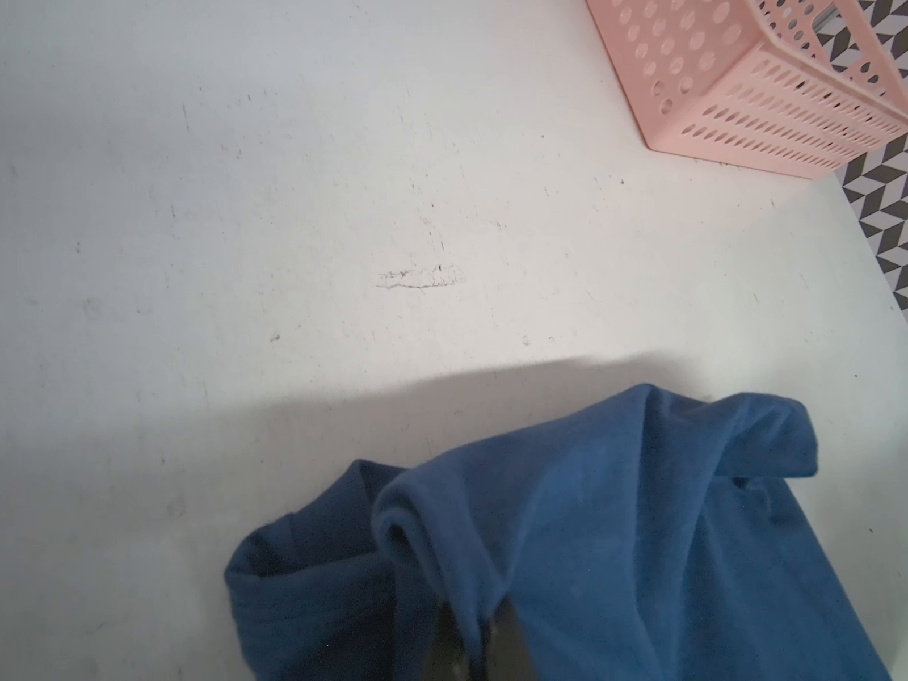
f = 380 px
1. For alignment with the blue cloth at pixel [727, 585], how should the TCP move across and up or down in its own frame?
right by 114mm; down by 59mm
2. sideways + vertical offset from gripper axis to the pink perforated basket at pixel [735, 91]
right by 187mm; up by 122mm
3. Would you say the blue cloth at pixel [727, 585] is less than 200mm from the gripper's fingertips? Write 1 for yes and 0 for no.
1
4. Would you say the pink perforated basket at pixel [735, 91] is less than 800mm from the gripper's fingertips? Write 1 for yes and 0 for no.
1
